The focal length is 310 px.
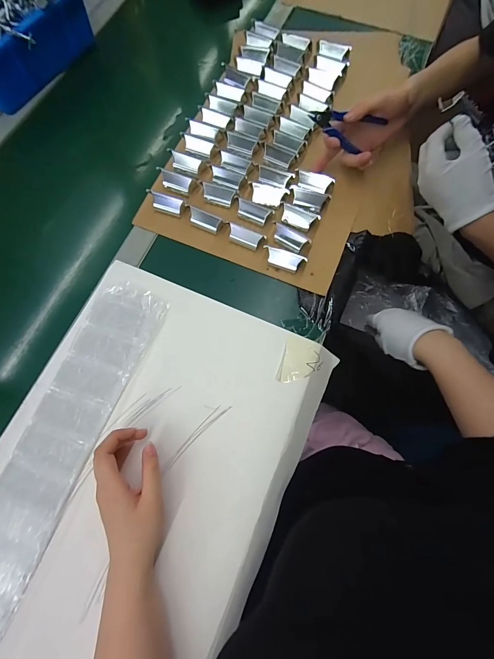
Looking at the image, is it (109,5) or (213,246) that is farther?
(109,5)

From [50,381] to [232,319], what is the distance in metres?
0.253

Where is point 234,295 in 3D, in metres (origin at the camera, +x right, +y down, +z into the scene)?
(-0.019, -0.051, 0.459)

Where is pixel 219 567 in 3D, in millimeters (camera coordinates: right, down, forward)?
(-33, 283, 362)

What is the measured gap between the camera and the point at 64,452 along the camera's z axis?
370 millimetres

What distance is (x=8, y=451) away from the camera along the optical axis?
0.373m

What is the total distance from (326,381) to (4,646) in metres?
0.480

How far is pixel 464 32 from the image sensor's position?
1.000 m

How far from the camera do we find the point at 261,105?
1.817ft

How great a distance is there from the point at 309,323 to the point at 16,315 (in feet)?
2.302

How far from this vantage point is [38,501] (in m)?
0.354

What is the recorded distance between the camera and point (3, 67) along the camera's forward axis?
1.720 ft

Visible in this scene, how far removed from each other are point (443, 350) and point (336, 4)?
2.651ft

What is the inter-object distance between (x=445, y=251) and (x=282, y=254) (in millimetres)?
388

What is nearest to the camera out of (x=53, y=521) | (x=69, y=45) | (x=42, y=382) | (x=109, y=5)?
(x=53, y=521)

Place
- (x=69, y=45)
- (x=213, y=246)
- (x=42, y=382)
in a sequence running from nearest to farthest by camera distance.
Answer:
1. (x=42, y=382)
2. (x=213, y=246)
3. (x=69, y=45)

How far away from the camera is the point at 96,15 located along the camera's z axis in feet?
2.201

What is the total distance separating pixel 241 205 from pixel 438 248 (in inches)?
16.62

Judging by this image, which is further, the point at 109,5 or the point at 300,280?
the point at 109,5

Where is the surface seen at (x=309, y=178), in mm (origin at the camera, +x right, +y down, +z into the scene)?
(100, -244, 492)

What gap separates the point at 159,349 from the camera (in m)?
0.421

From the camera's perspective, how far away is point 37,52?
547mm

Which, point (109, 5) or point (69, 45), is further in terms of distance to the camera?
point (109, 5)
